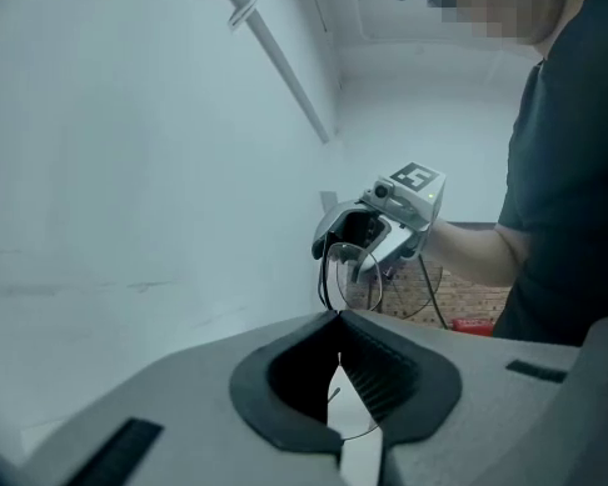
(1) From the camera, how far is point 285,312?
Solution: I'd say 44.1 in.
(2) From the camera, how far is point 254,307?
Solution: I'd say 33.3 in.
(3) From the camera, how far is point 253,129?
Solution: I'd say 29.1 in.
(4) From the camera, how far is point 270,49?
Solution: I'd say 26.4 in.
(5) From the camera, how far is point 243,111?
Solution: I'd say 26.2 in.
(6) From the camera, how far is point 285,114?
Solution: I'd say 37.5 in.
